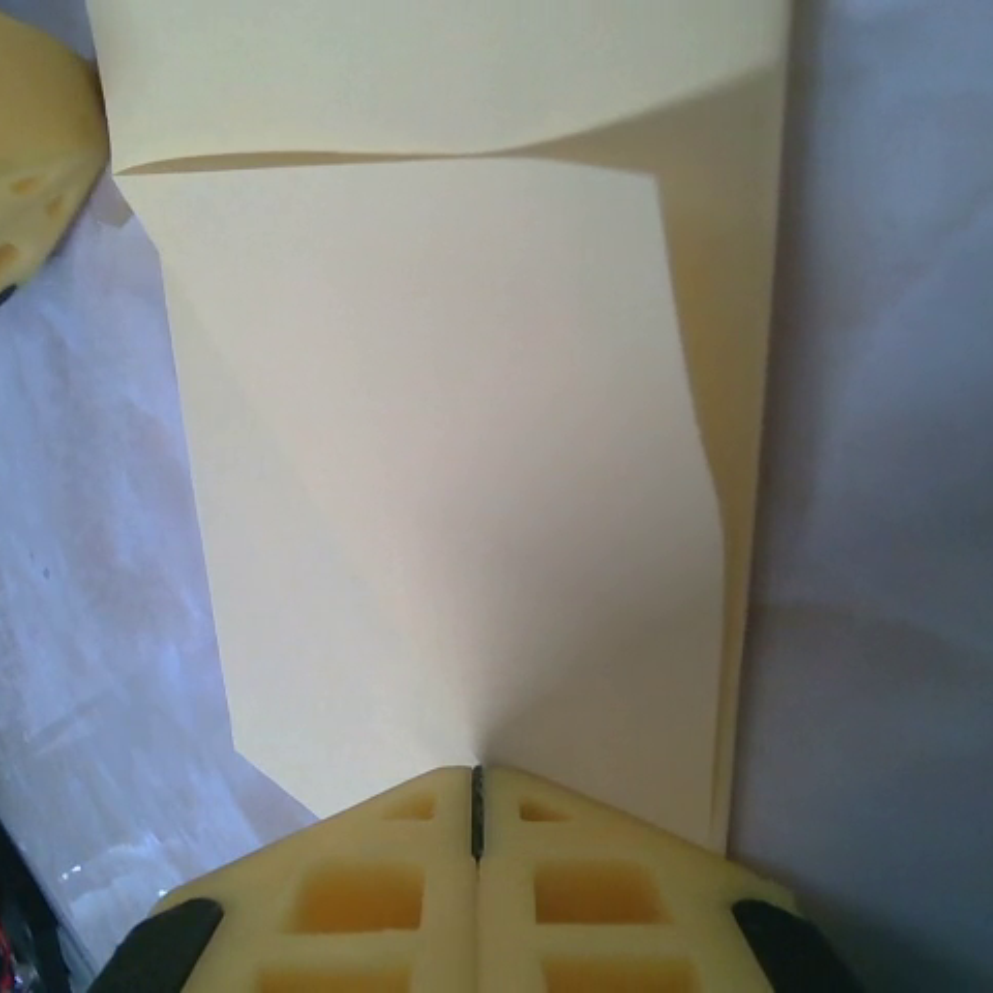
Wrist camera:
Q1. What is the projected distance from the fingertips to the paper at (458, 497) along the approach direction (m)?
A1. Around 0.008 metres

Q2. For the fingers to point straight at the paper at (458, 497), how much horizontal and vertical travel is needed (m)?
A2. Left 0.003 metres, up 0.036 metres

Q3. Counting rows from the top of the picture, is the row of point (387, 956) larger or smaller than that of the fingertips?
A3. Larger

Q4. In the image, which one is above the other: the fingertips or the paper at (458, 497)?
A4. The paper at (458, 497)

